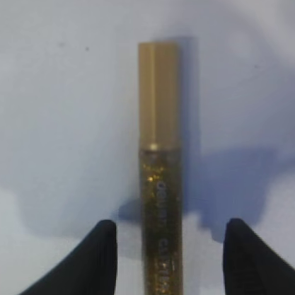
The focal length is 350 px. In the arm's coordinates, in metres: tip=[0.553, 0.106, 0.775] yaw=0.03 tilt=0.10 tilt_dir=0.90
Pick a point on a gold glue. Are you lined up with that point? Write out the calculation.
Gold glue: at (159, 206)
Spot straight below the gripper: (170, 243)
Offset right in the picture ≈ -0.004 m
Offset up in the picture ≈ 0.014 m
Picture right, in the arm's axes = (cos(yaw), sin(yaw)) = (cos(0.03), sin(0.03)) = (1.000, 0.030)
Picture up, in the arm's axes = (-sin(yaw), cos(yaw)) = (-0.030, 1.000)
Move = offset right × picture right + offset up × picture up = -0.004 × (1.000, 0.030) + 0.014 × (-0.030, 1.000) = (-0.004, 0.014) m
Goal = tip + move = (0.553, 0.106) + (-0.004, 0.014) = (0.549, 0.120) m
Distance to move = √((-0.004)² + 0.014²) = 0.015 m
Lined up (within 0.02 m)? 0.015 < 0.02, so yes
